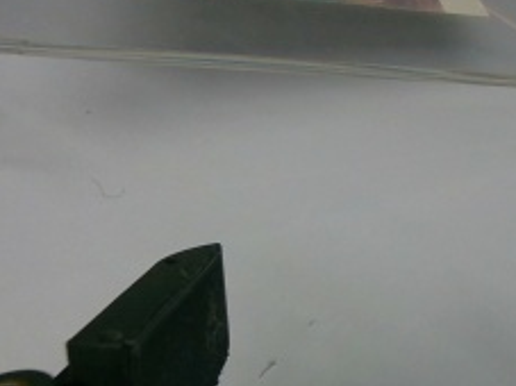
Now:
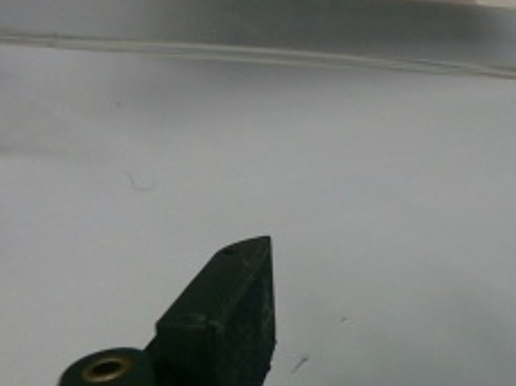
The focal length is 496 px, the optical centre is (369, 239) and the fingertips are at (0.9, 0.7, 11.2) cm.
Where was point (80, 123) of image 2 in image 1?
[48, 131]
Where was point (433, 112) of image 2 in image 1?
[406, 118]
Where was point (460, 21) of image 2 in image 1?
[429, 29]
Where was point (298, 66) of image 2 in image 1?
[271, 74]
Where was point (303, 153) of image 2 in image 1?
[274, 159]
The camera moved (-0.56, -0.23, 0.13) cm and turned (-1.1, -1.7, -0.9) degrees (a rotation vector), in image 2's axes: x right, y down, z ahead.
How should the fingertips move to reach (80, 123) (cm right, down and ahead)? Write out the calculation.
Match in image 1: (48, 131)
Lens distortion: small
With the camera's turn undone = (48, 131) rotated by (1.1, 1.7, 0.9) degrees = (69, 118)
Parallax in x = 69 - 80 = -11 px
Pixels from centre = 69 - 369 = -300 px
Depth = (focal length * move right - pixels from centre * move ahead) / parallax = (496 * (-0.56) - (-300) * 0.13) / (-11) = (-277.76 - (-39)) / (-11) = -238.76 / (-11) = 21.7 cm
Right of the camera: about -12.8 cm
Down from the camera: about -5.1 cm
Offset = (right, down, depth) - fingertips = (-12.8, -5.1, 21.7) - (0.9, 0.7, 11.2) = (-13.7, -5.8, 10.5) cm
Between the fingers? no
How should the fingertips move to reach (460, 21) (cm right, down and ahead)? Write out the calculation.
Match in image 1: (429, 29)
Lens distortion: small
With the camera's turn undone = (429, 29) rotated by (1.1, 1.7, 0.9) degrees = (448, 18)
Parallax in x = 448 - 460 = -12 px
Pixels from centre = 448 - 369 = 79 px
Depth = (focal length * move right - pixels from centre * move ahead) / parallax = (496 * (-0.56) - 79 * 0.13) / (-12) = (-277.76 - 10.27) / (-12) = -288.03 / (-12) = 24.0 cm
Right of the camera: about 4.4 cm
Down from the camera: about -10.7 cm
Offset = (right, down, depth) - fingertips = (4.4, -10.7, 24.0) - (0.9, 0.7, 11.2) = (3.5, -11.4, 12.8) cm
Between the fingers? no
